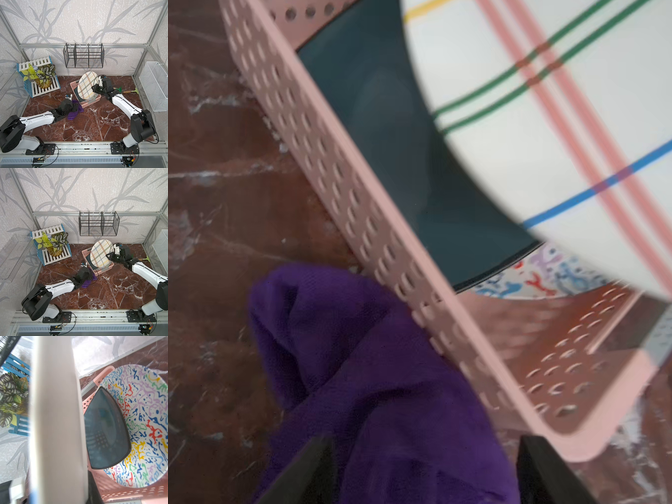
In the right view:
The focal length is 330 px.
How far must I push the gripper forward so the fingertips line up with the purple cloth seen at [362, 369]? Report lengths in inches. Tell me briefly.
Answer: Still 1.9 in.
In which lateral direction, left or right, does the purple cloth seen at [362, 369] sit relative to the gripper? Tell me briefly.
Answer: Left for the purple cloth seen at [362, 369].
